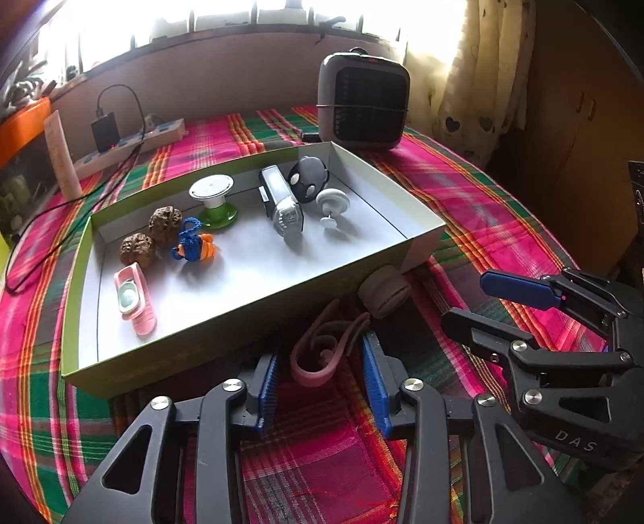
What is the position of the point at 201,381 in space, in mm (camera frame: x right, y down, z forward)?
(-62, 55, 108)

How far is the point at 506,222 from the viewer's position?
0.760ft

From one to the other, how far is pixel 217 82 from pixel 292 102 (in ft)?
0.627

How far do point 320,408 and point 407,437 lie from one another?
0.173 feet

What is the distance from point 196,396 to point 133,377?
34 millimetres

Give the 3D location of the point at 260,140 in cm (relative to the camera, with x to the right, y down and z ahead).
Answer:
(-8.8, -18.9, 30.9)

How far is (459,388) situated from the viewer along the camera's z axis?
11.4 centimetres

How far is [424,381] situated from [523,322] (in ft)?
0.354

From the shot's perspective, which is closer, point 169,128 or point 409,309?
point 409,309

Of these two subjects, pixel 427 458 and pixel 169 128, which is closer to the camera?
pixel 427 458

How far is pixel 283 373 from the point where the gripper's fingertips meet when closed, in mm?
28

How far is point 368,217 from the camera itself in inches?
7.84

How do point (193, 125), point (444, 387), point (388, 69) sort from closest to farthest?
1. point (444, 387)
2. point (388, 69)
3. point (193, 125)

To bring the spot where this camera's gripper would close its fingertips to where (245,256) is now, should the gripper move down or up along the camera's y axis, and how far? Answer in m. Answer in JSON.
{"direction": "up", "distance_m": 0.046}

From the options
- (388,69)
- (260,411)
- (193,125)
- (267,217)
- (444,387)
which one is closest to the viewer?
(260,411)

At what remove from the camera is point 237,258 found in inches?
6.34

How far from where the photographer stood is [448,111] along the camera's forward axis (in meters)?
0.556

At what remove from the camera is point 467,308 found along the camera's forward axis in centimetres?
15.0

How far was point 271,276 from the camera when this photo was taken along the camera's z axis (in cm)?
15.4

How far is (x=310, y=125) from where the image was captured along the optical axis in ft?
1.199

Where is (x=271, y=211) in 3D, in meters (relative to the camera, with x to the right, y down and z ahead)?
(-0.037, -0.045, 0.173)

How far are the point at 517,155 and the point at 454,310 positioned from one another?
98.7 cm

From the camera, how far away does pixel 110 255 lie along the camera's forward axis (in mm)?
152

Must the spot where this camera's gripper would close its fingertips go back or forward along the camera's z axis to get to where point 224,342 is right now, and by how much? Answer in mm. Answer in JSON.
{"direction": "back", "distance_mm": 23}

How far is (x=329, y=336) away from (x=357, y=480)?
7.6 centimetres

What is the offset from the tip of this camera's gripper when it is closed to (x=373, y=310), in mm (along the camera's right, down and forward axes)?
(28, -15, 2)
